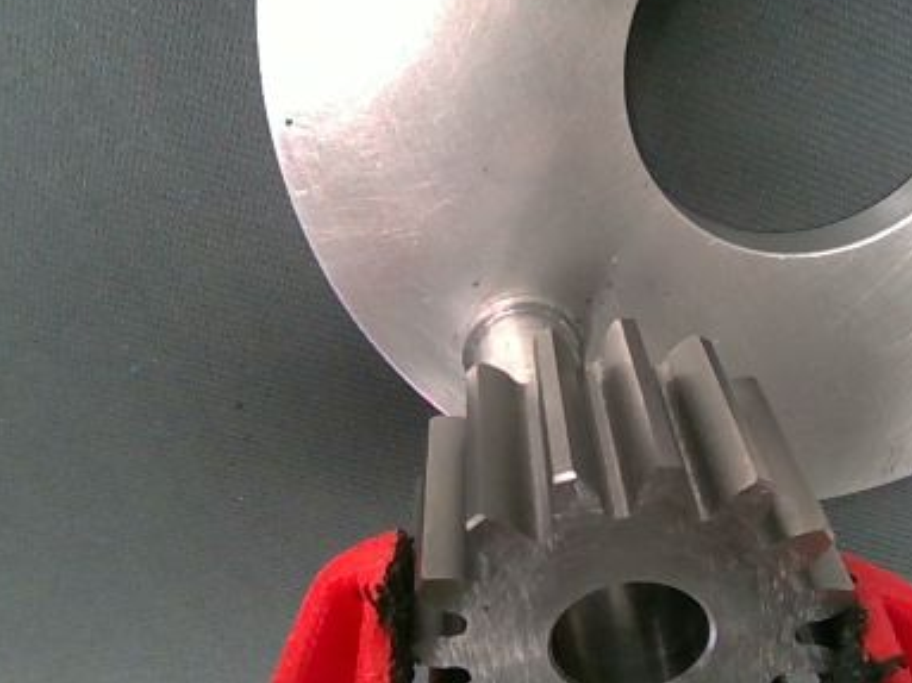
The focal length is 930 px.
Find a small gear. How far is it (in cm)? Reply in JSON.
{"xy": [629, 558], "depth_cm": 8.0}
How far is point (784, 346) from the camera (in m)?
0.13
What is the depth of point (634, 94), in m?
0.12
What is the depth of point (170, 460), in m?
0.14
